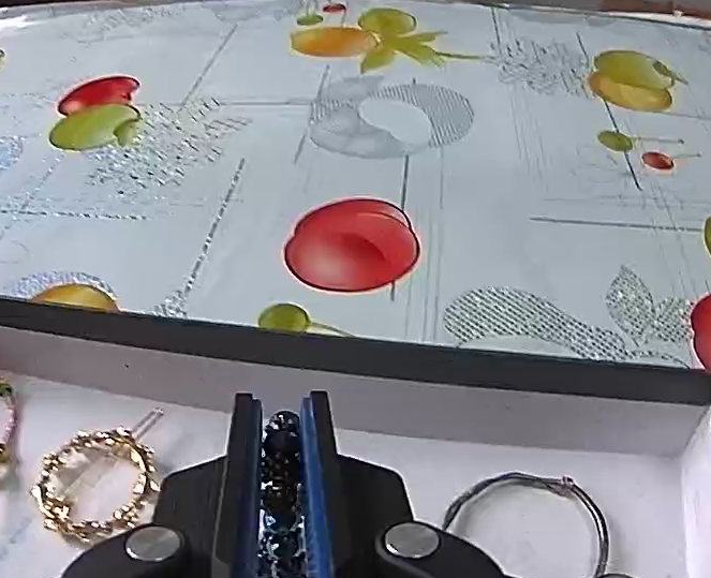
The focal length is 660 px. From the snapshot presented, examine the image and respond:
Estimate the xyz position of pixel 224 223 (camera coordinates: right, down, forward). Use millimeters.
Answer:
(-57, -28, 282)

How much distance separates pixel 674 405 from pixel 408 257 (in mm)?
124

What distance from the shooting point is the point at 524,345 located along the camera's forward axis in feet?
0.751

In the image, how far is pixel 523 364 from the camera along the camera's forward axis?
17.4cm

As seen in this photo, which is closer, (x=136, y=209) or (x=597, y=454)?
(x=597, y=454)

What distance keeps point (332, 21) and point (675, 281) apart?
304mm

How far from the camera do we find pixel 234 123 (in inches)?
13.47

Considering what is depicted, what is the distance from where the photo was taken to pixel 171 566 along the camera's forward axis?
7.2 centimetres

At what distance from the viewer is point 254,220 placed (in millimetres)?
283

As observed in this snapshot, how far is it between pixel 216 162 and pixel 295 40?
0.487 ft

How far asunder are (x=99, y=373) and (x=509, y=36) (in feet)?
1.142

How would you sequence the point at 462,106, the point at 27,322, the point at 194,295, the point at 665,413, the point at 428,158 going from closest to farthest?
the point at 665,413
the point at 27,322
the point at 194,295
the point at 428,158
the point at 462,106

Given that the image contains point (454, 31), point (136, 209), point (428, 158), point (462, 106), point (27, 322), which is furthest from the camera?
point (454, 31)

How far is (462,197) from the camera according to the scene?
0.291 meters

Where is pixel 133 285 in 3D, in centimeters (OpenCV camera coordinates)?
(-8.9, -0.1, 25.6)

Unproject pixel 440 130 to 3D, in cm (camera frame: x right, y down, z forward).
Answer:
(4.5, -8.1, 33.2)

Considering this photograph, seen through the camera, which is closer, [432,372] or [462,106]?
[432,372]

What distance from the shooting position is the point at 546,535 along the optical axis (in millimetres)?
174

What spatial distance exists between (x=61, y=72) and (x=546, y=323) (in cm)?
36.0

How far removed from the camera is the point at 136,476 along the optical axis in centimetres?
18.8

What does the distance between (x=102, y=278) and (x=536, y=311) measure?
0.570 ft

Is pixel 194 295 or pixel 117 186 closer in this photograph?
pixel 194 295

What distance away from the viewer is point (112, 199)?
29.8cm
